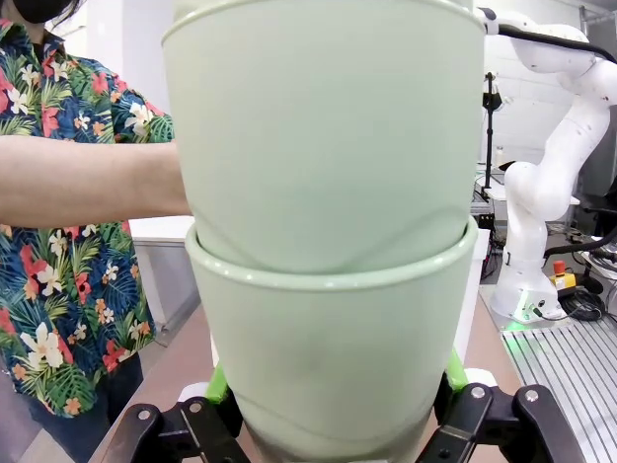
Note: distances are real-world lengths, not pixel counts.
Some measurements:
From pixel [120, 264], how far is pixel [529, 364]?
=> 0.912 m.
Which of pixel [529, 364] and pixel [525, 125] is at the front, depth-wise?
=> Pixel [529, 364].
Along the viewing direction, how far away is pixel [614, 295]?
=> 0.769 m.
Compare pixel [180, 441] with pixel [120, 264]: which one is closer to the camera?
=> Pixel [180, 441].
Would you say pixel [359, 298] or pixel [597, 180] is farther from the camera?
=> Pixel [597, 180].
